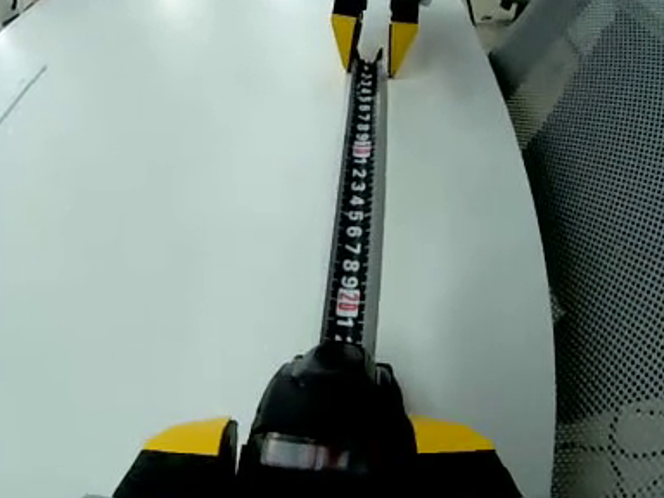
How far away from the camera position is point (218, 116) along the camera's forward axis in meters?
0.270

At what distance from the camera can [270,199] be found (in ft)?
0.744

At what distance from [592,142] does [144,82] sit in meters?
0.403

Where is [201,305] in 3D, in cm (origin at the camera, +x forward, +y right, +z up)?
(19.4, -7.3, -3.1)

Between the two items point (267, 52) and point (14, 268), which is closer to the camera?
point (14, 268)

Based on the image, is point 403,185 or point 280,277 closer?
point 280,277

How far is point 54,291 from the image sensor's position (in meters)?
0.198

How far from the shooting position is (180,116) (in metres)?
0.274

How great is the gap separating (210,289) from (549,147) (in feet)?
0.886

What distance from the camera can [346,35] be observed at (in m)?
0.259

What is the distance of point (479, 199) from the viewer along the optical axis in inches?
8.83

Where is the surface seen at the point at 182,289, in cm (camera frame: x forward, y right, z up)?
(19.8, -8.6, -2.3)

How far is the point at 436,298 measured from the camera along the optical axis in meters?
0.193

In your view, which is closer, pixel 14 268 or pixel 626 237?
pixel 626 237

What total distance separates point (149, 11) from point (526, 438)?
650mm

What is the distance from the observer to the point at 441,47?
1.037 feet

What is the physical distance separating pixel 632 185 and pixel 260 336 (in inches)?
9.55

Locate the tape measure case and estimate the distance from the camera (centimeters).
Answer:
(317, 497), 7.7 centimeters
